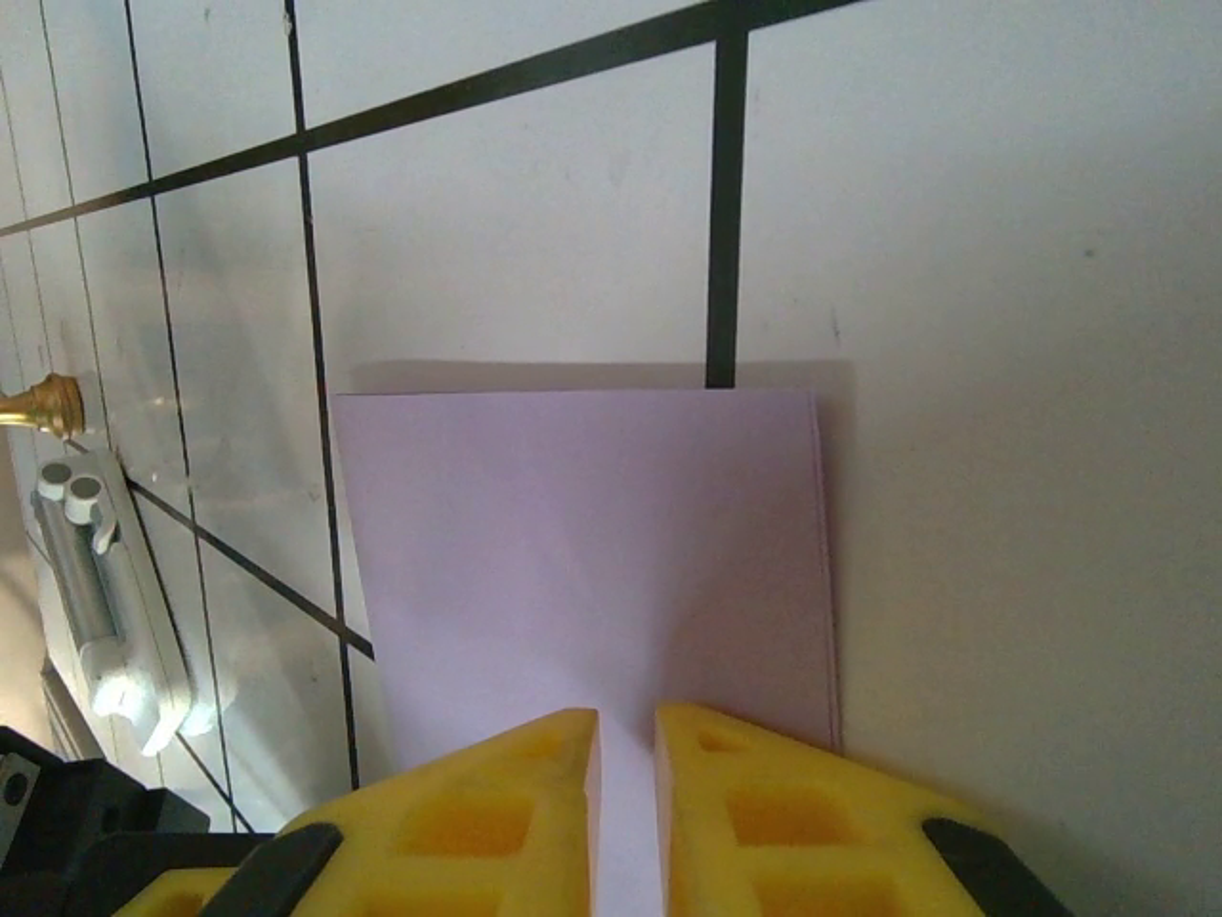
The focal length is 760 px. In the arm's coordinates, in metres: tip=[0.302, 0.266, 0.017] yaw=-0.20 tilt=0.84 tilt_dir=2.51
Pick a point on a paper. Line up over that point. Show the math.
Paper: pixel (613, 553)
Going straight down, the gripper lands at: (654, 731)
Error right in the picture ~ -0.006 m
Error up in the picture ~ 0.022 m
Picture right, in the arm's axes = (cos(yaw), sin(yaw)) = (cos(-0.20), sin(-0.20)) = (0.980, -0.199)
Picture up, in the arm's axes = (-sin(yaw), cos(yaw)) = (0.199, 0.980)
Move = error right * picture right + error up * picture up = -0.006 * (0.980, -0.199) + 0.022 * (0.199, 0.980) = (-0.002, 0.023) m
Target = tip + move = (0.302, 0.266) + (-0.002, 0.023) = (0.300, 0.289) m
Length of the move = sqrt((-0.002)**2 + 0.023**2) = 0.023 m
Lined up already (within 0.02 m)? 0.023 >= 0.02, so no
